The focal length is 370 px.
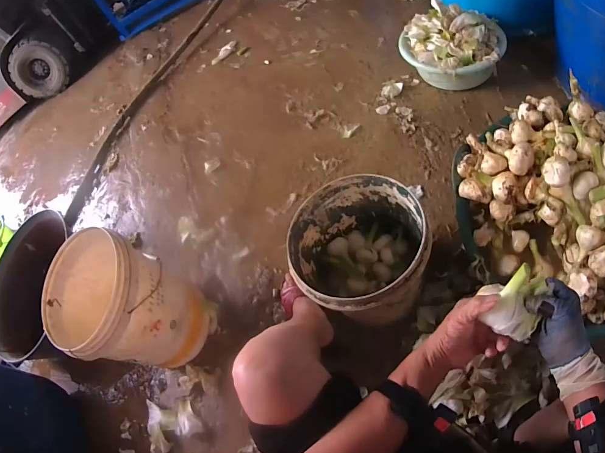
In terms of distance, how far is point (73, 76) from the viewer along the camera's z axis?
6.672ft

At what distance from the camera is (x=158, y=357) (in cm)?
79.7

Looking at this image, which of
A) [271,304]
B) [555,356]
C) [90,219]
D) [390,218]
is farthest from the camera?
[90,219]

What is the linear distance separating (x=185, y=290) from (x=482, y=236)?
73.3 cm

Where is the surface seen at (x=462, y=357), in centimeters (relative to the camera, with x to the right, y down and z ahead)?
(19.6, 16.5, 41.2)

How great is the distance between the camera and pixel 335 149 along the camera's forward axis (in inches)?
41.60

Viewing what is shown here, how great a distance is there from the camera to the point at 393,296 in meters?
0.607

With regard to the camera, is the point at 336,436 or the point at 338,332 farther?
the point at 338,332

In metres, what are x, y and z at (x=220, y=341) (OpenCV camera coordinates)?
(-0.203, 0.290, 0.889)

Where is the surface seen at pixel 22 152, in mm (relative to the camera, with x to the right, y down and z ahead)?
(-1840, -444, 1912)

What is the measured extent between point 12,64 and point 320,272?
2466 mm

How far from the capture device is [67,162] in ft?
5.139

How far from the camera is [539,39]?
3.053 feet

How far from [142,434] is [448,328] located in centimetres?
87.8

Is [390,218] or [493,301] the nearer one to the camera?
[493,301]

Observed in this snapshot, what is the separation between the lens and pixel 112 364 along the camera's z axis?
0.981 meters

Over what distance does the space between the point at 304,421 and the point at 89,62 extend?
2.505 metres

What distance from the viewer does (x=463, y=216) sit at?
2.196ft

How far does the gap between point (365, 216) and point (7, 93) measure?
2669mm

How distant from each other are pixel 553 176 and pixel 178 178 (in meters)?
1.102

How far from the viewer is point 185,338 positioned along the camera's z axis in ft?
2.739

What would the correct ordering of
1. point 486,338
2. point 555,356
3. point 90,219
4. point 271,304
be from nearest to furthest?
point 555,356 → point 486,338 → point 271,304 → point 90,219

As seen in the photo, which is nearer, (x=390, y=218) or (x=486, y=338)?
(x=486, y=338)
